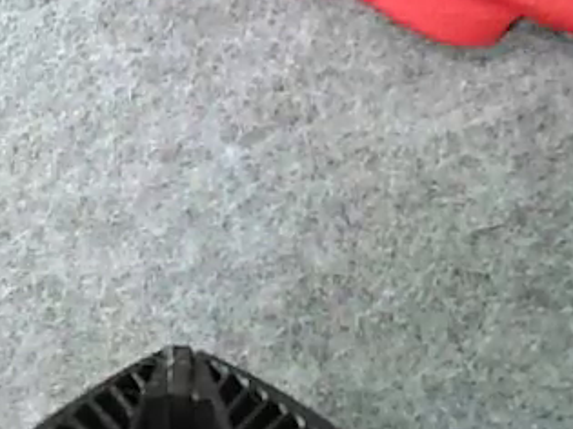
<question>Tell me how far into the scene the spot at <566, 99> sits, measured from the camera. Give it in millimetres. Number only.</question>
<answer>144</answer>
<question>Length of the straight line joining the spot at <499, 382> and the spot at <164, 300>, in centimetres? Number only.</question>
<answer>6.1</answer>
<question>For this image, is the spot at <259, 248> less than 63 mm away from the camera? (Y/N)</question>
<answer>N</answer>
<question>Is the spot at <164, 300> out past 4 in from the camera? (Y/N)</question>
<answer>Y</answer>
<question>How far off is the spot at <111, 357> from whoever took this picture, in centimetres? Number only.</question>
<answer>15.6</answer>
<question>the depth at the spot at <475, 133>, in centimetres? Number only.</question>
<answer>14.7</answer>
